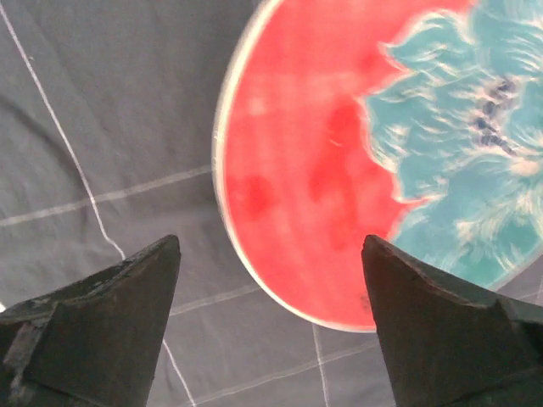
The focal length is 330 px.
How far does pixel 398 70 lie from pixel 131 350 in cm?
16.8

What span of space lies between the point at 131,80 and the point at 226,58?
1.70 inches

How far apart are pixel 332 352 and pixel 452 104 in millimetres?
189

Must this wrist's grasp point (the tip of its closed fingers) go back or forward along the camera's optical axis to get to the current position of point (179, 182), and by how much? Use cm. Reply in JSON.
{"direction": "forward", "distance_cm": 2.1}

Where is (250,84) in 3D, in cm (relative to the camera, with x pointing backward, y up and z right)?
(-15.2, 5.5, -1.1)

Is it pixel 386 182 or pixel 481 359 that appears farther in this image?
pixel 386 182

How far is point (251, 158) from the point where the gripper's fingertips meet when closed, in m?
0.04

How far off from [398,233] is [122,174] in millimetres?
165

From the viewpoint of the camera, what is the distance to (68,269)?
17.8 centimetres

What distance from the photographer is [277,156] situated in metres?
0.17

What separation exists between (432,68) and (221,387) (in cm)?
24.9

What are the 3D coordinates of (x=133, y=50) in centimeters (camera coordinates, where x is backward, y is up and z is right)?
(-14.1, 6.6, -6.0)

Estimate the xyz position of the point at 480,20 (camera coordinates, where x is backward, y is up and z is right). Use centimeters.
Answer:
(-16.5, 9.2, 10.4)

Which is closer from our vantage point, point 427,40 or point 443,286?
point 443,286

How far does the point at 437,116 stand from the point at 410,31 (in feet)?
0.16

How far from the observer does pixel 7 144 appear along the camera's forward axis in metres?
0.15

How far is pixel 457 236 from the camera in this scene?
220mm

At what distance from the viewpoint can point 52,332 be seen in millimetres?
62

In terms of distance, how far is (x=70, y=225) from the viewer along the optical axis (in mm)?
168

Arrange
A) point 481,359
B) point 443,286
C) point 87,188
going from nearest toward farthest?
1. point 481,359
2. point 443,286
3. point 87,188

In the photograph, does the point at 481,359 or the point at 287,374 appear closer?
the point at 481,359

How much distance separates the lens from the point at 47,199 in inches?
6.29

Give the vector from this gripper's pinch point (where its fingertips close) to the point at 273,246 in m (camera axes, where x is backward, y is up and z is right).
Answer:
(-0.044, -0.008, 0.002)

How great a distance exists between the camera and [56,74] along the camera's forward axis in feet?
0.46

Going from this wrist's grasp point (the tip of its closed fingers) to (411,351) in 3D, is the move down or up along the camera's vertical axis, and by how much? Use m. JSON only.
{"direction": "down", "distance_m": 0.027}

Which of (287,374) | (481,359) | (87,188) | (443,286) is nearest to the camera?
(481,359)

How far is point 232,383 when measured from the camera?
0.794ft
